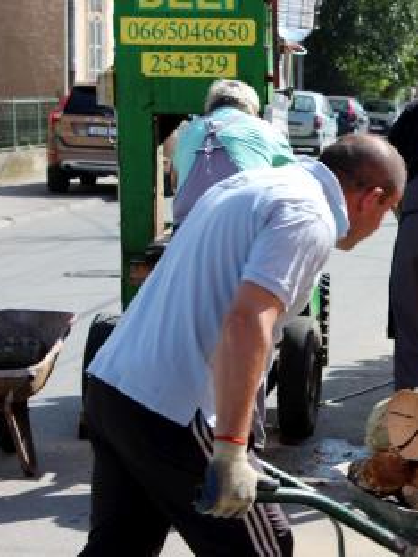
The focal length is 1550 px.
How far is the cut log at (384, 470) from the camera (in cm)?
455.1
